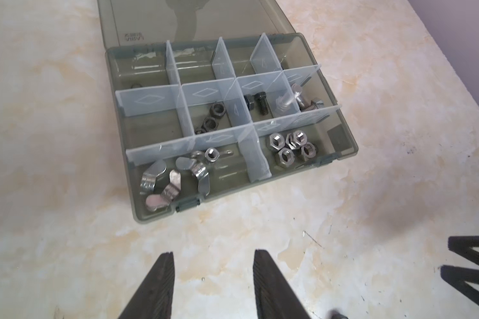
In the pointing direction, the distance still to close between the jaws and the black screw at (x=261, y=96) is 0.257 meters.
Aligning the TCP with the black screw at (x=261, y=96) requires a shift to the right.
